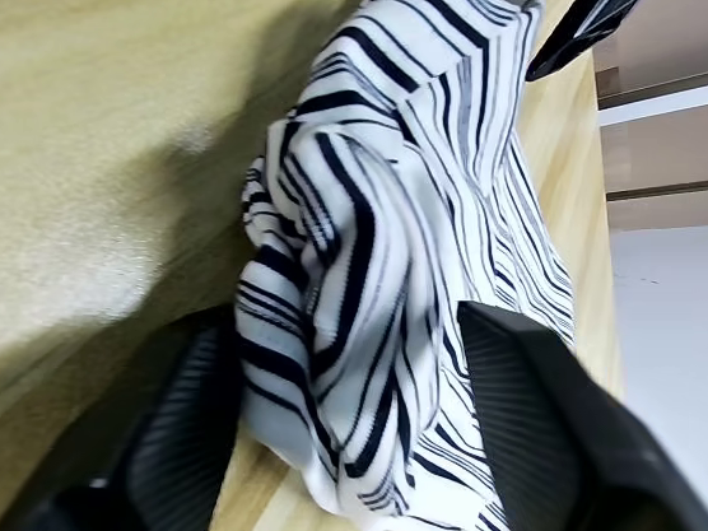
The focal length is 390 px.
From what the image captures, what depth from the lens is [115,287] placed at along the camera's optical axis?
82 millimetres

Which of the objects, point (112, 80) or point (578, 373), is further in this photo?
point (112, 80)

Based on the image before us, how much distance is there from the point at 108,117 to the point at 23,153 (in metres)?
0.018

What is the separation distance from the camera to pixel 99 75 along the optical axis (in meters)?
0.084

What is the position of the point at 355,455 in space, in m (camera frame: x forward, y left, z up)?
(0.082, 0.000, -0.041)

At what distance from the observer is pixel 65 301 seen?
76 mm

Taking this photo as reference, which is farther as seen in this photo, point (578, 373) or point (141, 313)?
point (141, 313)

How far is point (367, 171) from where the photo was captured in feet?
0.265

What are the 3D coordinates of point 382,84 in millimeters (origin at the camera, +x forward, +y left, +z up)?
(110, -8, 50)

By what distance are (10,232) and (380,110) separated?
0.274ft

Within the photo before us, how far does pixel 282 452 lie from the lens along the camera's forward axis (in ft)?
0.277

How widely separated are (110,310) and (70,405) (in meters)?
0.020

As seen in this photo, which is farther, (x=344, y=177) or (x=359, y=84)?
(x=359, y=84)

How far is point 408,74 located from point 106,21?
0.075 m

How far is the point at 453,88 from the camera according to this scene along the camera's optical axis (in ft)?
0.423

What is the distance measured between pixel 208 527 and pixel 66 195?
0.228ft

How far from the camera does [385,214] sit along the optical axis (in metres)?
0.079

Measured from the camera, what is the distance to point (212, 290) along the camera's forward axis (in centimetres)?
9.6

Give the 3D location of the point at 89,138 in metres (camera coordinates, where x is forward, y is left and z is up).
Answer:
(0.082, 0.054, 0.026)

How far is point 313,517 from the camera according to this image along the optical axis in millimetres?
113
